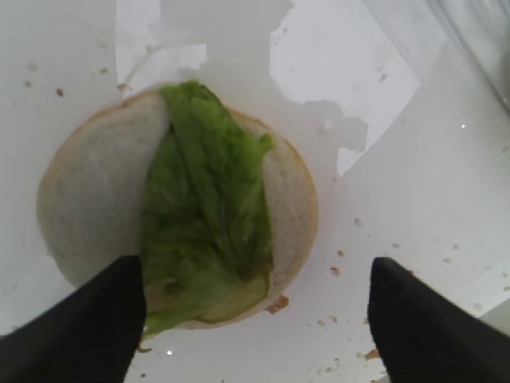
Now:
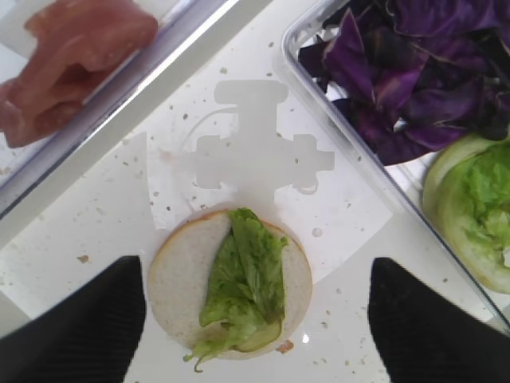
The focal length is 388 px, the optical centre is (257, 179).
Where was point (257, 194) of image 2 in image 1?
[220, 60]
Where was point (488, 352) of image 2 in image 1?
on the gripper
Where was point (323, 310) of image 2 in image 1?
[333, 251]
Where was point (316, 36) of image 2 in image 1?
out of view
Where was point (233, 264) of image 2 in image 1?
[180, 187]
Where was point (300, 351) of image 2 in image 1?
[297, 308]
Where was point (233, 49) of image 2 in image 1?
out of view
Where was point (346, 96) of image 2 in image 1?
out of view
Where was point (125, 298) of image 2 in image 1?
on the gripper
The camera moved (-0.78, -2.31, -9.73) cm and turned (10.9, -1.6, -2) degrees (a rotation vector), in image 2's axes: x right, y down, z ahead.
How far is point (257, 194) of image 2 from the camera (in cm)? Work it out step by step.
In image 1: (220, 60)
Lens distortion: small
Without the rotation = (220, 60) rotated by (-10.9, 1.6, 2) degrees = (235, 136)
Shift in y = 136 − 194 = -58 px
Pixels from centre = 136 − 179 = -43 px
Depth = (focal length × move down − pixels from centre × move ahead) ÷ shift = (388 × (-2.31) − (-43) × (-9.73)) ÷ (-58) = (-896.28 − 418.39) ÷ (-58) = -1314.67 ÷ (-58) = 22.7 cm
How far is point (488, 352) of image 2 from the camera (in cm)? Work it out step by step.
In image 1: it moves with the camera, so can't triangulate
Depth by eye ≈ 7.0 cm
